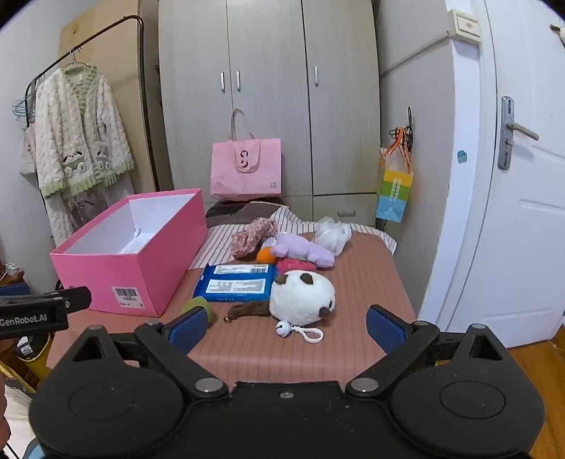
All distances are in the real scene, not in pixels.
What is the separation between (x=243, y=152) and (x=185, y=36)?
0.680m

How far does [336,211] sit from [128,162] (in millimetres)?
1124

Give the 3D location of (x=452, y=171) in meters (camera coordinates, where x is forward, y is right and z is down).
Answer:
(0.593, 0.453, -0.215)

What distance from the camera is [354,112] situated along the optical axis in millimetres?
1089

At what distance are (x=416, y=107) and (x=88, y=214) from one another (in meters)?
1.860

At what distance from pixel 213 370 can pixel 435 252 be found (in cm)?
71.4

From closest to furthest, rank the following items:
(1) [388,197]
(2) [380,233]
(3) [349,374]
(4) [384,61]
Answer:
(3) [349,374]
(2) [380,233]
(1) [388,197]
(4) [384,61]

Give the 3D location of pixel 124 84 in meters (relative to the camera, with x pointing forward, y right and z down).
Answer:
(1.021, -0.885, -0.910)

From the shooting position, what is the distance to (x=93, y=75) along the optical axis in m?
0.817

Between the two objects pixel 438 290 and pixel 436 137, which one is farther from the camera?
pixel 438 290

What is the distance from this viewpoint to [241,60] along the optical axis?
0.953 meters

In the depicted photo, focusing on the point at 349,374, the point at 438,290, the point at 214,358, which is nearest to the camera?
the point at 349,374

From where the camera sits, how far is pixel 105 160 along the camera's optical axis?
104.6 cm

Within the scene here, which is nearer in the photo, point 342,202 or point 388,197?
point 388,197

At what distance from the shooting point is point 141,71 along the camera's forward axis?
102.0 centimetres

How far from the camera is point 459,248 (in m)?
0.691

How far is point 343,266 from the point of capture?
1.492ft

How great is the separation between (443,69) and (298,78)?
2.249 feet

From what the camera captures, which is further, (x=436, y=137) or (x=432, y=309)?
(x=432, y=309)

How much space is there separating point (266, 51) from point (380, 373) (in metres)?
1.281

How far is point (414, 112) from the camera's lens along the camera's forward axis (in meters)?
0.773

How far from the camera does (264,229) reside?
487 mm

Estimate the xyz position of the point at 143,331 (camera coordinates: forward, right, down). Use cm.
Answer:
(8.0, -5.0, 2.8)
